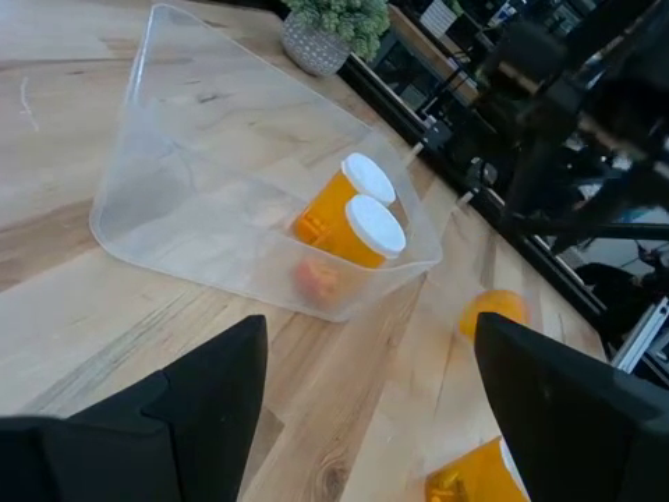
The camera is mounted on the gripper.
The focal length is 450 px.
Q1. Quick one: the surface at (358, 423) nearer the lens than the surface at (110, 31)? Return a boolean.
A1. true

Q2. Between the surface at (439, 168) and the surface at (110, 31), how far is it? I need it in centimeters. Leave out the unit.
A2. 49.1

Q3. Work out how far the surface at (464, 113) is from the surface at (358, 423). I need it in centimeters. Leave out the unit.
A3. 56.2

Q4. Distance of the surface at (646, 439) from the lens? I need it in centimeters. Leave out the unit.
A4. 5.4

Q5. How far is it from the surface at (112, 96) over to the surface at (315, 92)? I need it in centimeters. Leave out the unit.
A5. 31.9

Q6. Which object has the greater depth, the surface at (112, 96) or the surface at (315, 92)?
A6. surface at (315, 92)

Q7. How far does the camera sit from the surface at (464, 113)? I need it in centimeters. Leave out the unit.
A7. 69.3

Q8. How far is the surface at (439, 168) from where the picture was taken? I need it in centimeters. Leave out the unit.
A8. 70.8

